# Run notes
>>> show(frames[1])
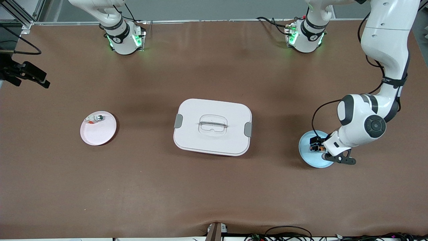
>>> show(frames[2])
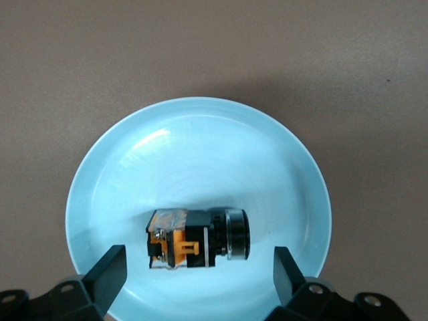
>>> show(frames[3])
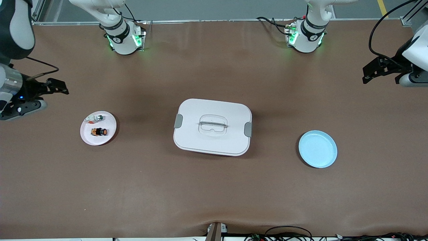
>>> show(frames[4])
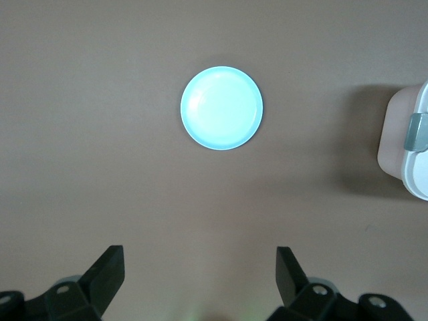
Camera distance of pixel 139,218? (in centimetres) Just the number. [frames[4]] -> 66.1
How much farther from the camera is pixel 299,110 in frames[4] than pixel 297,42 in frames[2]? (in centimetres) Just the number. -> 41.3
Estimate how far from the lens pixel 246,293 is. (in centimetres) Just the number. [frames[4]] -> 68.2
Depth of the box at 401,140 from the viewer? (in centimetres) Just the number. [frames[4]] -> 49.4
